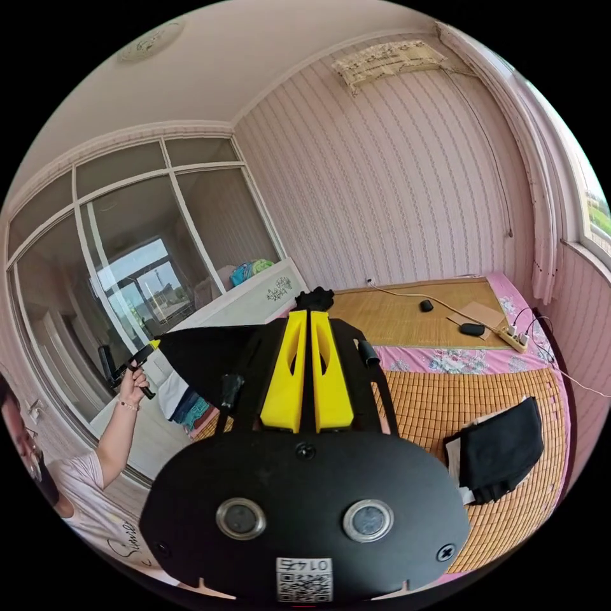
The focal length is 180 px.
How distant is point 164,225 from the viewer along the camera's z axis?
43.43 inches

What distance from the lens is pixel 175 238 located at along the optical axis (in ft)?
3.928

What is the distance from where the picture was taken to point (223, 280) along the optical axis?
161.4cm

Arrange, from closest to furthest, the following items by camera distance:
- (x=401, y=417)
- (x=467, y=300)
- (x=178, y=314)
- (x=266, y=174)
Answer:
(x=401, y=417)
(x=467, y=300)
(x=178, y=314)
(x=266, y=174)

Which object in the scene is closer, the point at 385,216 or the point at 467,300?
the point at 467,300

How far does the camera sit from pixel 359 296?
1563mm

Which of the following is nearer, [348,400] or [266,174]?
[348,400]

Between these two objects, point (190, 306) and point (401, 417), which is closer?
point (401, 417)

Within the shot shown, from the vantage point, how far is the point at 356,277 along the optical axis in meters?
1.723

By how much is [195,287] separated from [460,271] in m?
2.289

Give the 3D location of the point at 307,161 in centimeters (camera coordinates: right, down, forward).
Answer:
(0.5, -137.8, 130.3)

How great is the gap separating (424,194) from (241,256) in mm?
1799

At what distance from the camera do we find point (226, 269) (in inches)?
66.12

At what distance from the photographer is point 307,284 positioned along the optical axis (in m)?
2.086

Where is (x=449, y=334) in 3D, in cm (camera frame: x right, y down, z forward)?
(75.6, 12.1, 76.6)

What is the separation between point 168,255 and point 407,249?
2.044m

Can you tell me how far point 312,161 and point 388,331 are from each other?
1559mm

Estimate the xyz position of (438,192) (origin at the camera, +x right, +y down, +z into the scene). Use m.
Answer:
(0.996, -0.898, 0.947)

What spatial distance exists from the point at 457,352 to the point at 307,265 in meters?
1.638

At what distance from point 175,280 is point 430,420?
1.885m

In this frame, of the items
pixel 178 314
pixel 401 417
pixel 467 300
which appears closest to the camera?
pixel 401 417

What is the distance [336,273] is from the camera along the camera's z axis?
5.960 feet

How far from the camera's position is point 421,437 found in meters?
0.445
